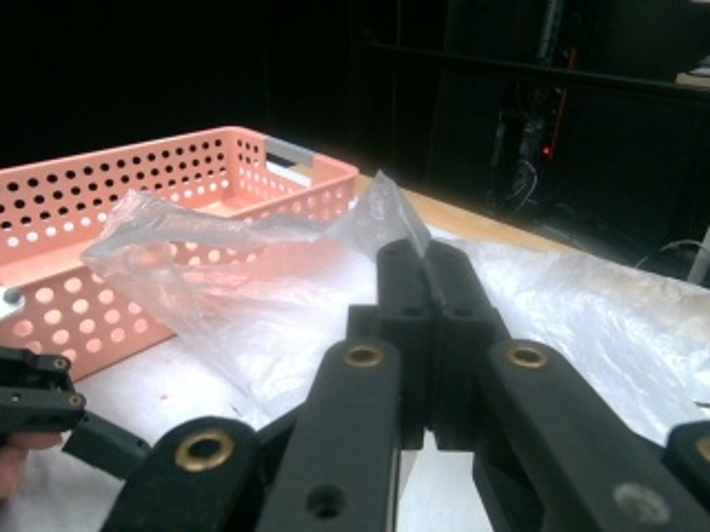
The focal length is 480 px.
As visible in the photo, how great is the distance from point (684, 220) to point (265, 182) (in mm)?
1508

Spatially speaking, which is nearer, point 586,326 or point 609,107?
point 586,326

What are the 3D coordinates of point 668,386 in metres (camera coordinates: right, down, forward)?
(0.193, 0.074, 0.285)

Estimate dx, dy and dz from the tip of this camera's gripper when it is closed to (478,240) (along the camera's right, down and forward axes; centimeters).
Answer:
(11.3, -3.3, 38.0)

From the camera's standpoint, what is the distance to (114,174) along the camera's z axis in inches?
18.46

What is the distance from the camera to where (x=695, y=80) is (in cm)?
97.5

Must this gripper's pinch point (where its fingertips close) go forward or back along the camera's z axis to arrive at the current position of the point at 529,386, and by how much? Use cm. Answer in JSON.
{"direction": "back", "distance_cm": 4.9}

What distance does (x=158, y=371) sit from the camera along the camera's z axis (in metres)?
0.323

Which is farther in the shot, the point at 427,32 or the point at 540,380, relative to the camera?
the point at 427,32

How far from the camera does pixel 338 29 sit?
4.609 feet

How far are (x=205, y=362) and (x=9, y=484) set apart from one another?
4.80 inches

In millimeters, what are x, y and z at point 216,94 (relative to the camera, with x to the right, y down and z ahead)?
(-361, -450, 1277)

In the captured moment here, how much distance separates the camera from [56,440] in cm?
22.9

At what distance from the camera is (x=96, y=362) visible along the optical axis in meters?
0.316

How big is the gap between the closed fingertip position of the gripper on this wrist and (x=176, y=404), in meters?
0.235

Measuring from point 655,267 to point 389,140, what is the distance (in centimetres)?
101.7

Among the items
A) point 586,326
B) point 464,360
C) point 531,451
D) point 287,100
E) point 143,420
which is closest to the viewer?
point 531,451

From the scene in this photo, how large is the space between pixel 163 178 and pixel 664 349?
47.1 cm

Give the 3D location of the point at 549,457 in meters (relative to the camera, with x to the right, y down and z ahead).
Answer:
(0.021, 0.021, 0.052)

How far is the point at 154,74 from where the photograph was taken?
1.142m

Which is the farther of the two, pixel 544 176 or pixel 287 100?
pixel 544 176

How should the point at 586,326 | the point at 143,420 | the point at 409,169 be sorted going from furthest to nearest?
the point at 409,169, the point at 586,326, the point at 143,420

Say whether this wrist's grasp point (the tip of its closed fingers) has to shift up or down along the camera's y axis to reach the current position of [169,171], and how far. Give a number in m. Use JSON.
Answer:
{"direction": "up", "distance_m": 0.104}

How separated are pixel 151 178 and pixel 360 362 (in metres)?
0.484

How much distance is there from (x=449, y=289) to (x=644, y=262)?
1825 millimetres

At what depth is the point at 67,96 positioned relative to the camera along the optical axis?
101.8 cm

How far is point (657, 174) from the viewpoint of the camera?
1.539 meters
